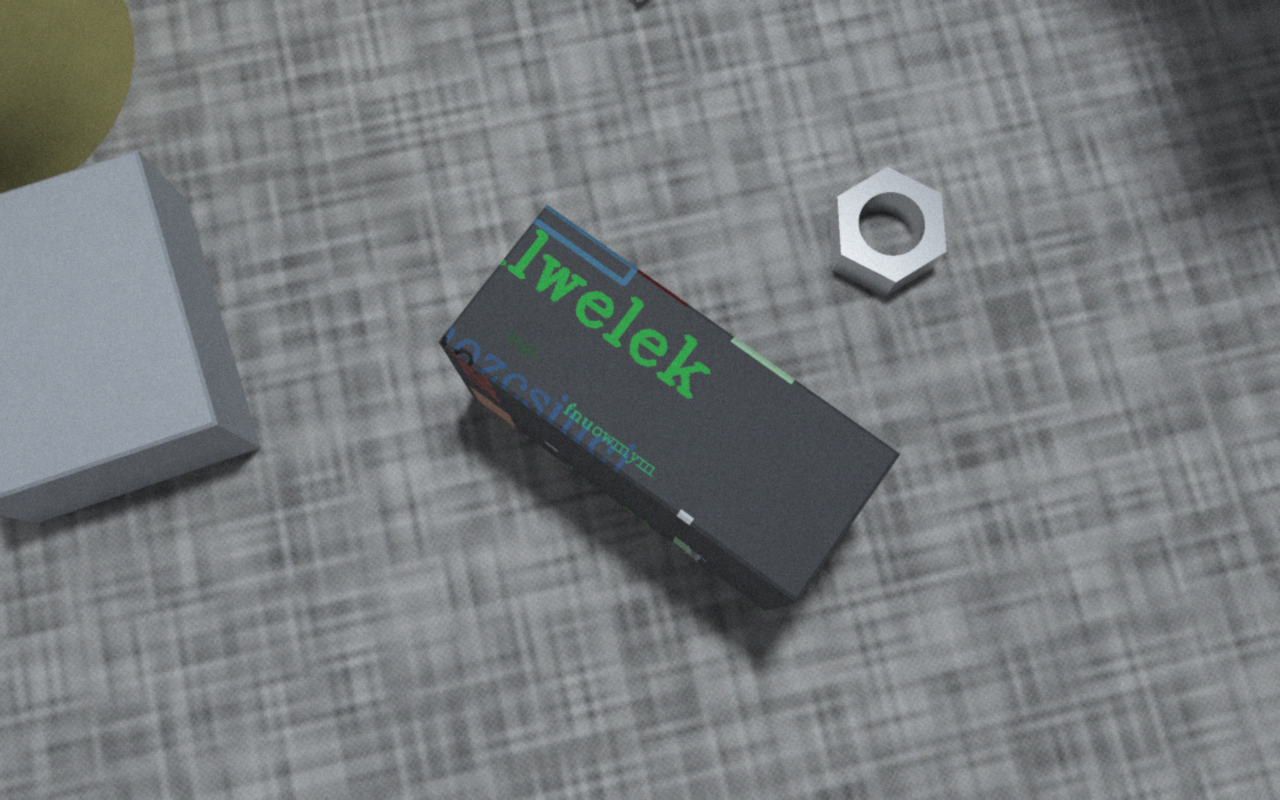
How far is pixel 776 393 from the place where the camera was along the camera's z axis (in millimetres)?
249

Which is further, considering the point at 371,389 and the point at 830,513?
the point at 371,389

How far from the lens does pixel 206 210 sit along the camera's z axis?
1.035 ft

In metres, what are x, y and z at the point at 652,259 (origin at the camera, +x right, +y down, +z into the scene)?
(0.003, -0.036, 0.314)

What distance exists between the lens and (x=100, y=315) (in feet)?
0.903

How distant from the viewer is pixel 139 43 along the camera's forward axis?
32.4 centimetres

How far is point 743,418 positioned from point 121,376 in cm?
13.8

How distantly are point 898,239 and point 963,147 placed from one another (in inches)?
1.21

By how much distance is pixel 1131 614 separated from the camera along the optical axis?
29.8cm

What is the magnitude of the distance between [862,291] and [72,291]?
0.187 m

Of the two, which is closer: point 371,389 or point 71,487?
point 71,487

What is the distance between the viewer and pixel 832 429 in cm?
24.7

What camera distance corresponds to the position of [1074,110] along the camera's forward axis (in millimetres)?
323

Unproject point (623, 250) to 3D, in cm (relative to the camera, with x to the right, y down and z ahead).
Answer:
(-0.4, -3.8, 31.4)

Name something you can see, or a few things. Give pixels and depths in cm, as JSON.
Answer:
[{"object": "nut", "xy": [897, 202], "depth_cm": 30.9}]

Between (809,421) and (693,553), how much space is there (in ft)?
0.183

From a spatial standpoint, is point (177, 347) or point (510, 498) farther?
point (510, 498)

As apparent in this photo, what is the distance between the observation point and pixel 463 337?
25.0 centimetres
